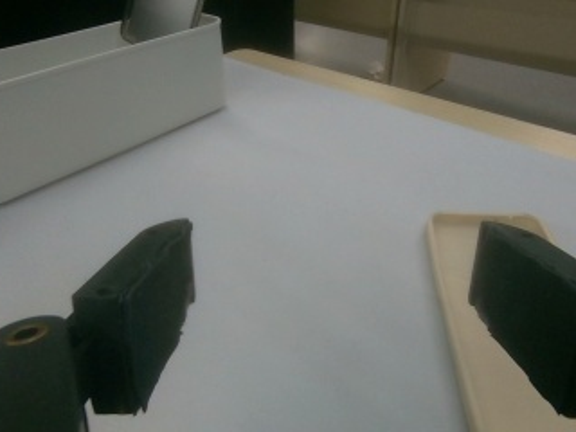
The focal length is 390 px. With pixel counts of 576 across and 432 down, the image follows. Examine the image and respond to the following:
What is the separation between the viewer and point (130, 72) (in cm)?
35.6

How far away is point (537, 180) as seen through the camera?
32.2 centimetres

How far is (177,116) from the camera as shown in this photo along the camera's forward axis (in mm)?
410

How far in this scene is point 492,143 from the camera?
0.374m

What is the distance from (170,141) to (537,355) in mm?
383

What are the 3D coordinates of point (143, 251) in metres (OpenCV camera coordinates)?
(-0.029, 0.007, 0.080)

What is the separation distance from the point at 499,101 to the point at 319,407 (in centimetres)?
218.8

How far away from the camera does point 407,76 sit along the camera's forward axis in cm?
192.3

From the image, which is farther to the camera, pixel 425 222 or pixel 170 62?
pixel 170 62

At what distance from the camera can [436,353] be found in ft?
0.682

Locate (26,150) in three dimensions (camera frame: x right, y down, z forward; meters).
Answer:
(-0.214, -0.054, 0.323)

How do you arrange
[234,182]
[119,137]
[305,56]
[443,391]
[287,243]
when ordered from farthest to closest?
[305,56] > [119,137] > [234,182] > [287,243] > [443,391]

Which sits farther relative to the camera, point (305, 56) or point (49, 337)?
point (305, 56)

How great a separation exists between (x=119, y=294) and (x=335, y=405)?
0.158m

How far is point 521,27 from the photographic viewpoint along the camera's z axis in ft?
4.561

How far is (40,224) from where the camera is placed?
1.018 feet

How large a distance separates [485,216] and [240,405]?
0.210 m

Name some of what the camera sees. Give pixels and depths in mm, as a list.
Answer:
- white bin (78, 108): 337 mm
- beige phone case (479, 359): 202 mm
